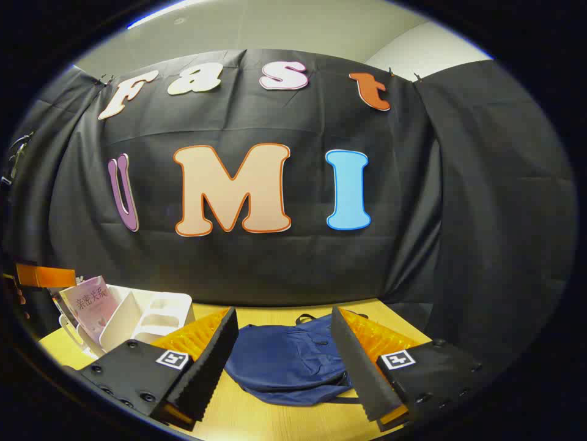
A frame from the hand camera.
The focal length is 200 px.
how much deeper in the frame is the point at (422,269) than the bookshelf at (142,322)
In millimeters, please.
approximately 500mm
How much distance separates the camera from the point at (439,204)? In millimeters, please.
approximately 693mm
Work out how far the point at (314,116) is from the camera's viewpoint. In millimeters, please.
approximately 590mm
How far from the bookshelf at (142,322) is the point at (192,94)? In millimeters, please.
approximately 756mm
